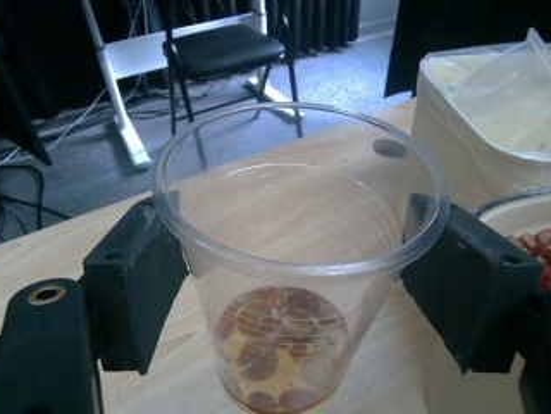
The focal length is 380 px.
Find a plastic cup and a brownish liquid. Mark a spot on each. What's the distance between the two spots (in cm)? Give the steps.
Plastic cup: pixel (290, 180), depth: about 13.0 cm
Brownish liquid: pixel (281, 337), depth: about 8.4 cm
Offset across the image: about 3.9 cm
Depth offset = 13.0 - 8.4 = 4.6 cm
Straight-line distance = sqrt(offset across the image^2 + depth offset^2) = sqrt(3.9^2 + 4.6^2) = 6.0 cm
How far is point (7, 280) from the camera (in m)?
0.343
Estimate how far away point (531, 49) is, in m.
0.304
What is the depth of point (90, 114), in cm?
193.3
